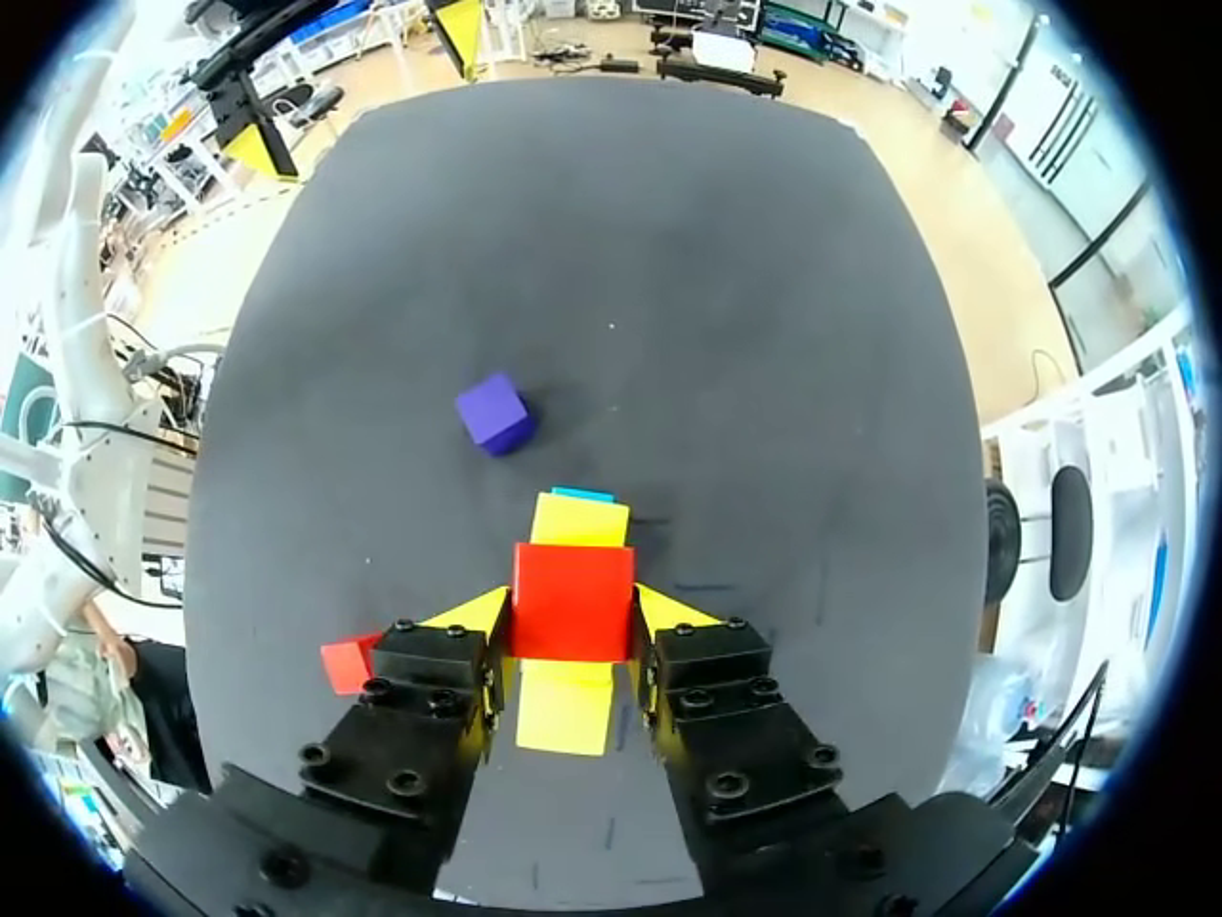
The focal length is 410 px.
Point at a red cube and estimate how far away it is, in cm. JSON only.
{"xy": [569, 598], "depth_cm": 9.9}
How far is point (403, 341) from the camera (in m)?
0.248
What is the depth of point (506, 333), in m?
0.245
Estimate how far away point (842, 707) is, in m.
0.176
